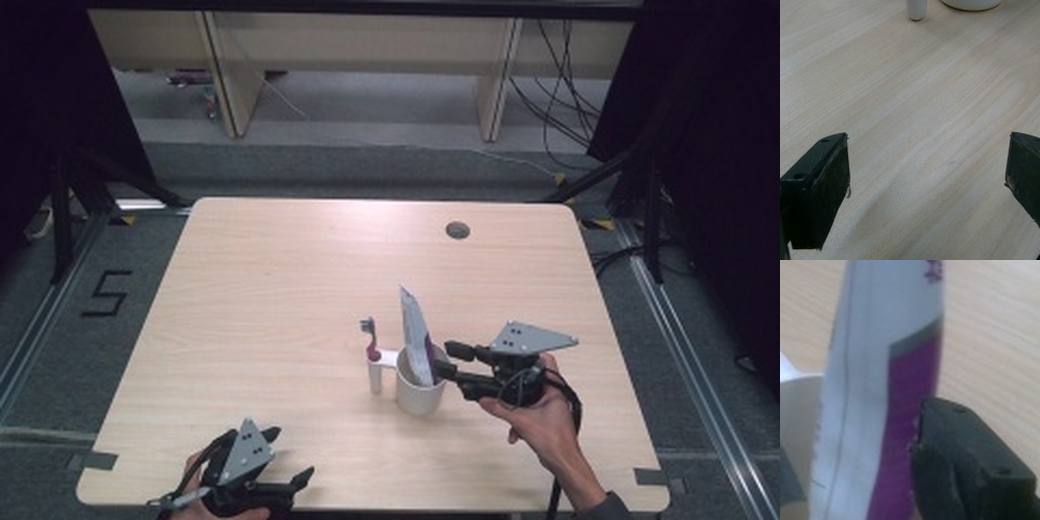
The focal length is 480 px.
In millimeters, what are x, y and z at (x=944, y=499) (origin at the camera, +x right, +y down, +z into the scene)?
(6, 19, 86)

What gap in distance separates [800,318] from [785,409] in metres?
0.207

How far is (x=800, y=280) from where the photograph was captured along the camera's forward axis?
38.9cm

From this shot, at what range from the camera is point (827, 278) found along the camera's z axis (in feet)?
1.282

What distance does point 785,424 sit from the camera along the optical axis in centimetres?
15.5

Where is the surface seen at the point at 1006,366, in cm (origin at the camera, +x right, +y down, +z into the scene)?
(5.6, -1.5, 31.4)

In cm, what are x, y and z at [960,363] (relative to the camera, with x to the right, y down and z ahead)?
(2.9, -1.6, 31.4)

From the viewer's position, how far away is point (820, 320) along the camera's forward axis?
1.134 ft

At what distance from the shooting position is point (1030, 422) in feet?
0.910

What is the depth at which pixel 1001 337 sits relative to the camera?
336 mm

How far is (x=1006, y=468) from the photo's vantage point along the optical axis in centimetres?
7.9

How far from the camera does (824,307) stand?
0.358 m

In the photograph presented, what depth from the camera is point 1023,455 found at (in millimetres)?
259
